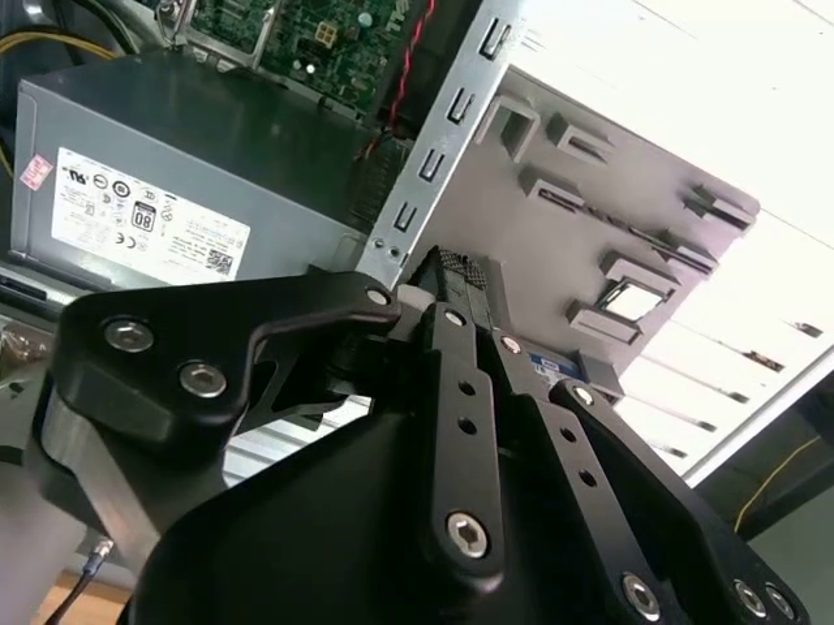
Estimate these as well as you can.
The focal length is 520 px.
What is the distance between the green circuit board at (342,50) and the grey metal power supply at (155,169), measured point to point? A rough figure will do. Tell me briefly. It's about 6 in.
